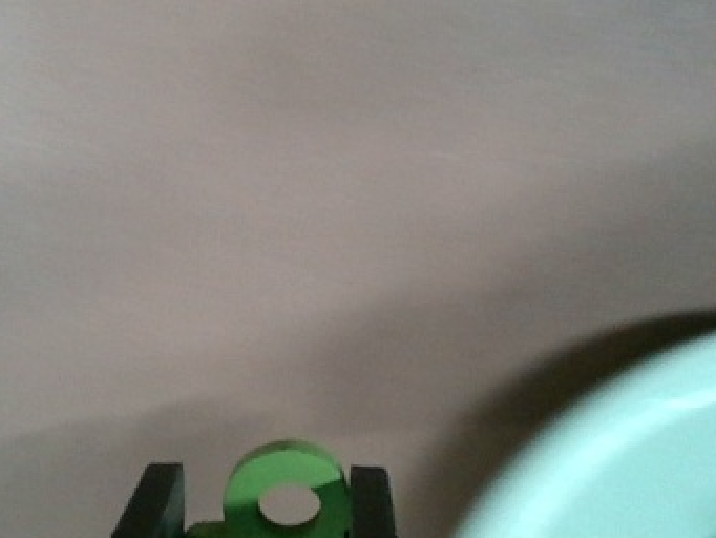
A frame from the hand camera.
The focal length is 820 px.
Prompt: Along the viewing direction, how far away is the surface at (x=114, y=450)?
Response: 20.3 cm

Prompt: what is distance of the surface at (x=578, y=436) to the camera
Response: 20.2 cm

Prompt: How far apart are the surface at (x=578, y=436) and the surface at (x=255, y=385) in real space, point to point?
Response: 8.0 cm

Prompt: What distance separates the surface at (x=433, y=202) from the camera?
Response: 20.0 cm

